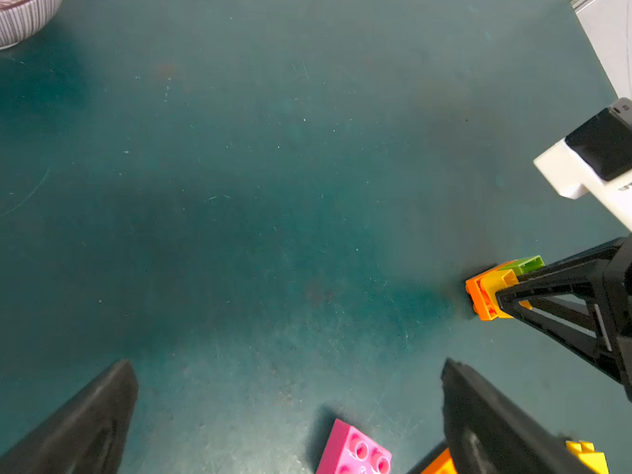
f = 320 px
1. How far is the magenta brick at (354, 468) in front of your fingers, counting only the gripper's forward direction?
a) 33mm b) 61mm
a) 33mm
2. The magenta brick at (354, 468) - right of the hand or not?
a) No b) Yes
b) Yes
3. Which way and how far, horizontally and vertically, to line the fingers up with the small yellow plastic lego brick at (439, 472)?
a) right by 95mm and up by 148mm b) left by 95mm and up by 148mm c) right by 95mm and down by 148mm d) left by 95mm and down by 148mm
c) right by 95mm and down by 148mm
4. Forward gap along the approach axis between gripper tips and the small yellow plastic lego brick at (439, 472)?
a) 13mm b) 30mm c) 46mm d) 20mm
c) 46mm
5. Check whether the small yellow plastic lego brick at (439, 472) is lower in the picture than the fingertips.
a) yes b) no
a) yes
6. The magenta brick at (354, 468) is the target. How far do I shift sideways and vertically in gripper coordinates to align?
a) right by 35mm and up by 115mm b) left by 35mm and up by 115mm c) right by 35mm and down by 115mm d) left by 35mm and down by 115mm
c) right by 35mm and down by 115mm
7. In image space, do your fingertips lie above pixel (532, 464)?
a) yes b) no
a) yes
